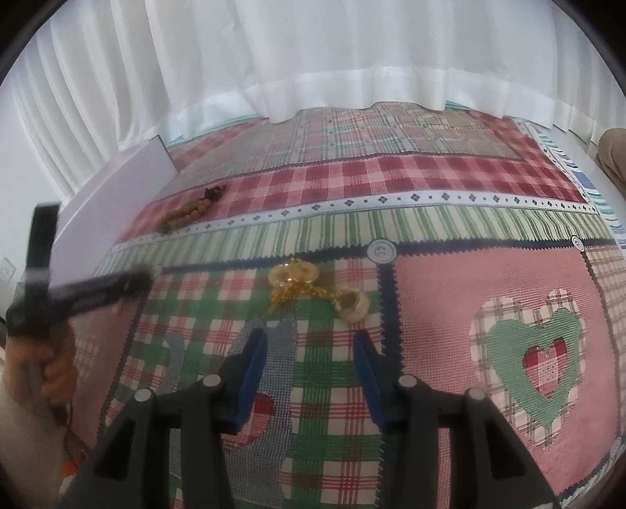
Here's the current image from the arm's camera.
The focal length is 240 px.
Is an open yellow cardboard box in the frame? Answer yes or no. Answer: No
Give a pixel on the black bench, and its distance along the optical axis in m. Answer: I can't tell, because I don't see any black bench.
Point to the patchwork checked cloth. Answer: (x=449, y=188)
